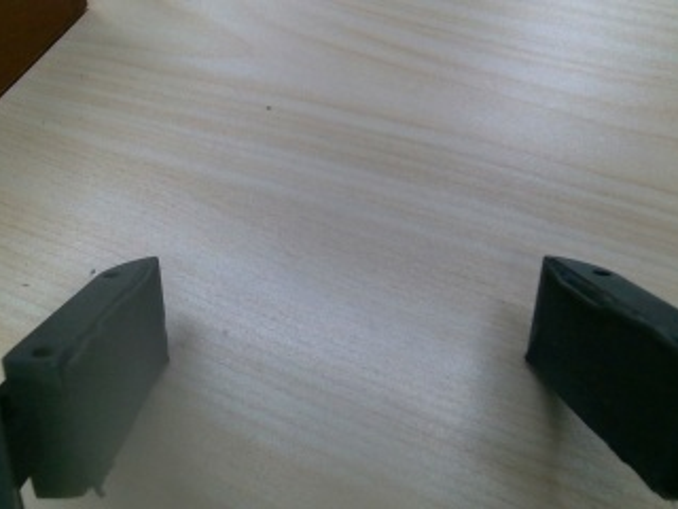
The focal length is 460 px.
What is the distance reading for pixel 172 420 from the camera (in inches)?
3.73

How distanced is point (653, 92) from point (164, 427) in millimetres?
166

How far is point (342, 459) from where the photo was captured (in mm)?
93

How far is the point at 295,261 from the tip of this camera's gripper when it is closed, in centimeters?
1.2

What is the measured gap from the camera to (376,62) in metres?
0.147

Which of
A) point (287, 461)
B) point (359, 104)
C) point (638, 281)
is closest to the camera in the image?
point (287, 461)

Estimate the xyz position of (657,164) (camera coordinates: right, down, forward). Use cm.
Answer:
(8.8, -2.5, 13.3)

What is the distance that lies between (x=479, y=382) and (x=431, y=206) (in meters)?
0.046

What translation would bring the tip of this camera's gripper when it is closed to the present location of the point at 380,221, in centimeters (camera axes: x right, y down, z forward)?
(1.0, -1.5, 0.7)

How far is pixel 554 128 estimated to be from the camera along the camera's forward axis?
13.8 centimetres

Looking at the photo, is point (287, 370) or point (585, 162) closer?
point (287, 370)

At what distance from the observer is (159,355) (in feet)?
0.322

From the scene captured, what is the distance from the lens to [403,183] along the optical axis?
12.6 cm

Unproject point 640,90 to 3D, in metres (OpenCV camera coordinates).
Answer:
(0.092, -0.050, 0.147)

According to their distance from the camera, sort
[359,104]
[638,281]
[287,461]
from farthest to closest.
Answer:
[359,104] → [638,281] → [287,461]

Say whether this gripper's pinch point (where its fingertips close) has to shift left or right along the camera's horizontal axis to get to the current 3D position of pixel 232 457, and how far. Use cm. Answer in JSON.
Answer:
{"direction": "left", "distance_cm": 2.3}

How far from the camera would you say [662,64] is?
15.2cm

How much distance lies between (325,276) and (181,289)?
35 millimetres

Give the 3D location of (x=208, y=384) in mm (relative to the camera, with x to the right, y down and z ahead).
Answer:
(-28, 28, 98)

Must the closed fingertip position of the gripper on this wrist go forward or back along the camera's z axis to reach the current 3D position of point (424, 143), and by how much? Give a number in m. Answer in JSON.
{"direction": "forward", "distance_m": 0.020}

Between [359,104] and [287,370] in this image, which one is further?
[359,104]

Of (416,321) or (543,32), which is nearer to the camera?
(416,321)

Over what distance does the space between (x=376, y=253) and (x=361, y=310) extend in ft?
0.052

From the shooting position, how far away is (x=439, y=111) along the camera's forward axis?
0.456ft

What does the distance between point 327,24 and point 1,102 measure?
0.106 metres

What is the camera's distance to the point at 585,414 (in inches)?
3.10
